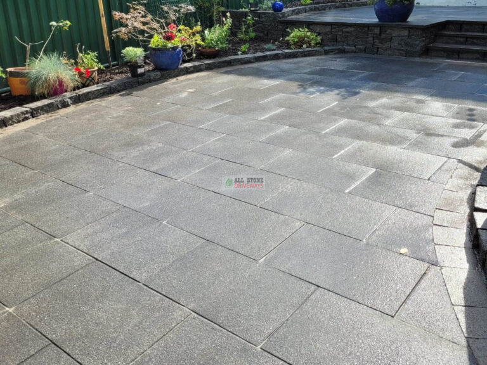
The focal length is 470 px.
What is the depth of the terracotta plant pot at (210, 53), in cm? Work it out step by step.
Edge pixels: (199, 52), (219, 52)
Physical size ~ 38.1 cm
Apparent size = 219 - 199 = 20 px
Depth = focal length * physical size / apparent size = 470 * 38.1 / 20 = 895.4 cm
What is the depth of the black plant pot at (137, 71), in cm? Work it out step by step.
Edge pixels: (129, 70), (145, 70)
Physical size ~ 26.3 cm
Apparent size = 145 - 129 = 16 px
Depth = focal length * physical size / apparent size = 470 * 26.3 / 16 = 772.6 cm
